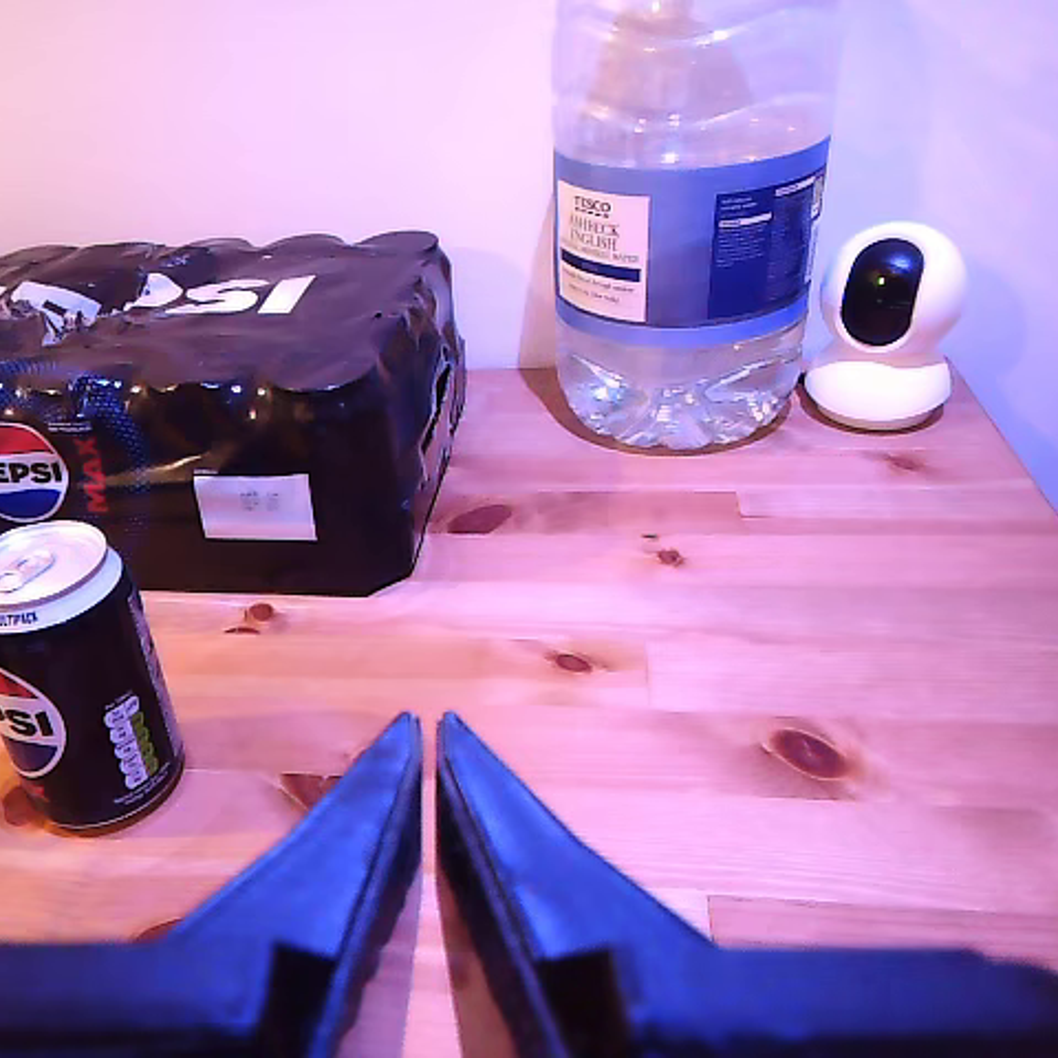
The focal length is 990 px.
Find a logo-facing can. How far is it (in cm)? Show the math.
Location: (71, 673)
Edge pixels: (13, 529), (134, 820)
Apparent span = sqrt((134 - 13)^2 + (820 - 529)^2) = 315 px
True span ≈ 12.5 cm
Depth = focal length * true span / apparent span = 990 * 12.5 / 315 = 39.3 cm
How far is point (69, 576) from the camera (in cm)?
36.0
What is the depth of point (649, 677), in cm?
45.1
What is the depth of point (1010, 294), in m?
0.642
